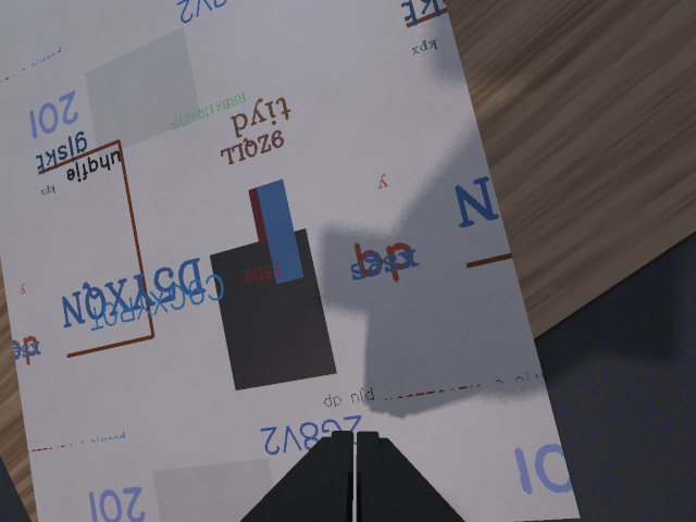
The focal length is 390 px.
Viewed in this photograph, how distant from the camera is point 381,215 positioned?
13.0cm

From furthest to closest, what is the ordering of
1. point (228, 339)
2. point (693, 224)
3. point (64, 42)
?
1. point (64, 42)
2. point (228, 339)
3. point (693, 224)

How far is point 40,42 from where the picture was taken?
6.86 inches

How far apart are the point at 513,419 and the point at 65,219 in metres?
0.19

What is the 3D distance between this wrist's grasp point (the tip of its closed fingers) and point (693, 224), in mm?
112

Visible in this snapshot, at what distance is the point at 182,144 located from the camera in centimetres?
15.2

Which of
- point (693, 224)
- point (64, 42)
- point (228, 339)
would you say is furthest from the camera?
point (64, 42)

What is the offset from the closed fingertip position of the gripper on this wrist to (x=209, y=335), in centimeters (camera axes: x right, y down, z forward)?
(-5.4, -2.5, 4.6)

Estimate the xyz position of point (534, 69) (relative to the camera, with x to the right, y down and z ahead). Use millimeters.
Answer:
(56, -58, 118)

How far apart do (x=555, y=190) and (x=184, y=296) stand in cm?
13.3

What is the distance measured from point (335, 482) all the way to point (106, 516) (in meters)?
0.14

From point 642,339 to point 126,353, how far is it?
0.586ft

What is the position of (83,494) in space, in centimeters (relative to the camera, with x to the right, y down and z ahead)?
(-10.9, 9.6, 16.1)

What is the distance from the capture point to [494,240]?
120mm

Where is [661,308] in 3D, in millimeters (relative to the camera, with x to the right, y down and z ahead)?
(87, 13, 109)

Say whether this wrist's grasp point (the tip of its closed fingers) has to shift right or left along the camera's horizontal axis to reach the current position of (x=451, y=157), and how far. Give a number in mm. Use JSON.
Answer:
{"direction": "right", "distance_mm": 31}

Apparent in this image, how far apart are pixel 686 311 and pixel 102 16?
23.6 centimetres

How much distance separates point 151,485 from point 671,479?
0.17m

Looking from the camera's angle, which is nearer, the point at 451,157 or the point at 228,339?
the point at 451,157

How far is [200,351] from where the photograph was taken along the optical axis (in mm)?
147

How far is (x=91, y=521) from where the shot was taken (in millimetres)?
160

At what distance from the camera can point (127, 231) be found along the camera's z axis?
0.519 feet

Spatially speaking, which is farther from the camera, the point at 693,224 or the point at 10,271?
the point at 10,271

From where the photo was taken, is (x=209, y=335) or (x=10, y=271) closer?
(x=209, y=335)

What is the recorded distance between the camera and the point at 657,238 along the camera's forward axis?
108mm

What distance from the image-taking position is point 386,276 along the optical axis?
12.9 centimetres
